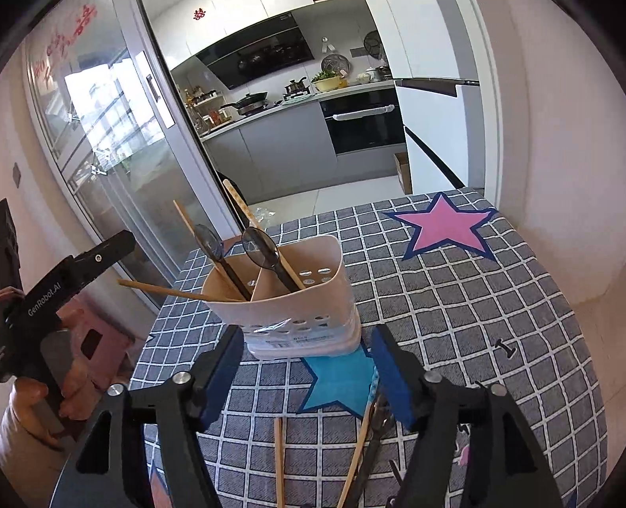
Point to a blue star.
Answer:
[340,382]

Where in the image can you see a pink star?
(451, 227)

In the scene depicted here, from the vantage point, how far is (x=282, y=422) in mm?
230

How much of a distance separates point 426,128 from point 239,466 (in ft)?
3.455

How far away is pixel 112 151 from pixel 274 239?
55.0 cm

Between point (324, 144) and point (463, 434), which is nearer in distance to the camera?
point (463, 434)

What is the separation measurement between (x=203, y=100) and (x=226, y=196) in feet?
6.885

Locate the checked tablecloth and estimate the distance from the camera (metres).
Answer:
(471, 314), 0.261 metres

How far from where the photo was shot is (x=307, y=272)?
294 millimetres

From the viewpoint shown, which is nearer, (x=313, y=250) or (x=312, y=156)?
(x=313, y=250)

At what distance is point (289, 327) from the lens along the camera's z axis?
0.248 meters

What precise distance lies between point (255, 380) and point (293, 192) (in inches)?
75.91

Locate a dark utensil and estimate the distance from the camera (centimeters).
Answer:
[372, 445], 18.4 centimeters

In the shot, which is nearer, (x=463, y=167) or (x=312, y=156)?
(x=463, y=167)

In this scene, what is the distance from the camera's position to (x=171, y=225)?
70.9cm

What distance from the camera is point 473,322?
9.87 inches

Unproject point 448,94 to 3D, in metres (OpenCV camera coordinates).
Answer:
(0.342, -0.406, 0.442)

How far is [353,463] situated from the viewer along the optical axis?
6.81 inches

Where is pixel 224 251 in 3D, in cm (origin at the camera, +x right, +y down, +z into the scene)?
(-21.7, -0.8, 57.2)

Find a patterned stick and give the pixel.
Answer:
[242,207]

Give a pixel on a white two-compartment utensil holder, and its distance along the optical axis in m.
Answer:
(301, 310), 0.228 m

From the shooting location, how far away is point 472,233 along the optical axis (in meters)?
0.369

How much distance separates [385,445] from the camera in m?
0.181
